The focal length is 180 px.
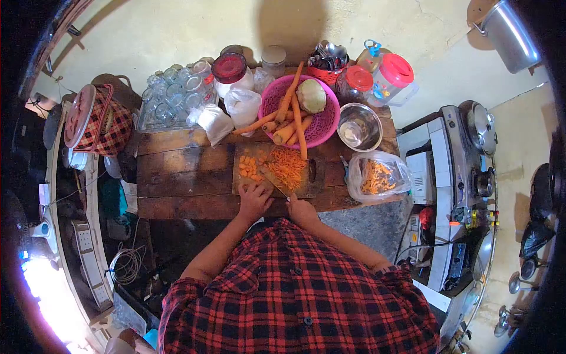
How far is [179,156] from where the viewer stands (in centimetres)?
59.8

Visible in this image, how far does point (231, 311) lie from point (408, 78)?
0.740 meters

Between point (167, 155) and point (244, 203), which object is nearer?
point (244, 203)

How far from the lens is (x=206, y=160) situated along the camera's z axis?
59.5 centimetres

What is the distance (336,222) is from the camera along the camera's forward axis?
4.579 feet

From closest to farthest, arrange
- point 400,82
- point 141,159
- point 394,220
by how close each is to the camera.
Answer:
point 400,82, point 141,159, point 394,220

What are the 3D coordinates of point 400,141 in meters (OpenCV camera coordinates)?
(1.106, -0.305, 1.512)

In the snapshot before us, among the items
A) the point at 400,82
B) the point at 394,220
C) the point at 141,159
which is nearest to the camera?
the point at 400,82

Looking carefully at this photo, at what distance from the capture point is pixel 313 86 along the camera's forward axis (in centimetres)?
52.3

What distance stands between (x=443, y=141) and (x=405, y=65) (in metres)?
0.888

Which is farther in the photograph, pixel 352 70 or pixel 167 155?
pixel 167 155

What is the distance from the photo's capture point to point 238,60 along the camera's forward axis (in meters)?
0.444

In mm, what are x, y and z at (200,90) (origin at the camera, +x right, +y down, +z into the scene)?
(-305, -292, 548)

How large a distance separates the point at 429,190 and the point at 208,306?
171.3 centimetres

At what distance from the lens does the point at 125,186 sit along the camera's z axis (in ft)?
3.553

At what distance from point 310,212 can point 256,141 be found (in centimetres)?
29.3

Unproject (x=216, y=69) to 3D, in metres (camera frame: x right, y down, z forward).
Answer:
(-0.206, -0.300, 0.440)

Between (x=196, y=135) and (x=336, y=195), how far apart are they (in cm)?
55.5

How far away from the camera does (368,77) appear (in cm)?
53.1

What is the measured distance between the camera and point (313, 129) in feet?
2.052

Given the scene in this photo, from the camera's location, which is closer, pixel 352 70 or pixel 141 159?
pixel 352 70

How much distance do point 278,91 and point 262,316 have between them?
2.069 ft

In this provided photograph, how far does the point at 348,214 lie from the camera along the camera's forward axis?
56.04 inches
